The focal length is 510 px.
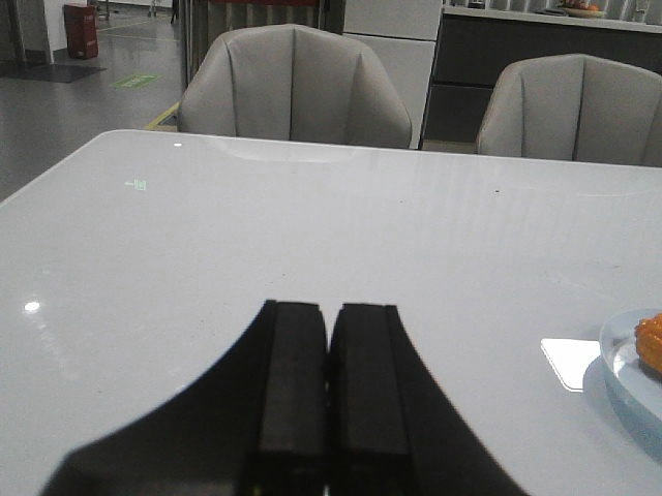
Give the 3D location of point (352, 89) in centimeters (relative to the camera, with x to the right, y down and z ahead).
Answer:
(4.4, -29.4, 109.8)

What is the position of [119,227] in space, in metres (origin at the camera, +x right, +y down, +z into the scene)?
(-0.226, 0.003, 0.542)

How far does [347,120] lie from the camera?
1109 mm

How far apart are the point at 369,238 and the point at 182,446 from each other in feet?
1.646

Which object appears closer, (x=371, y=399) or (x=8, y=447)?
(x=371, y=399)

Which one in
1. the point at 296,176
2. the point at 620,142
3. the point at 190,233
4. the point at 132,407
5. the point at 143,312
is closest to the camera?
the point at 132,407

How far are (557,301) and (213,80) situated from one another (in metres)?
0.800

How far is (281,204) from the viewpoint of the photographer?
0.633 metres

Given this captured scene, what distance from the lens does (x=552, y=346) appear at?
412 mm

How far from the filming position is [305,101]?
1.123 m

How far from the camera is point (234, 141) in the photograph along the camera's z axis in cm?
86.8

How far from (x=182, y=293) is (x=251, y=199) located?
0.729ft

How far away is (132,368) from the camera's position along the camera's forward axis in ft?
1.155

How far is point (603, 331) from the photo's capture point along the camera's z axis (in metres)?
0.415

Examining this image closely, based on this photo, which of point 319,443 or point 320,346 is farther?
point 320,346

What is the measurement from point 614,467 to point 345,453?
0.311 m

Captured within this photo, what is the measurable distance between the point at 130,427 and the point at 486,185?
737mm

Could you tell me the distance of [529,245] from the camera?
0.579 meters

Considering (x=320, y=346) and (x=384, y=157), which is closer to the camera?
(x=320, y=346)

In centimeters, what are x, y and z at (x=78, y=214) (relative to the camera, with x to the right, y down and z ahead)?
(-28.1, -1.2, 56.5)

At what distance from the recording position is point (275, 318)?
106 millimetres

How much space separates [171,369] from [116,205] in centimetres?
30.3

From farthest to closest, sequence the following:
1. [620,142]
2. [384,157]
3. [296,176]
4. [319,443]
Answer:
[620,142]
[384,157]
[296,176]
[319,443]
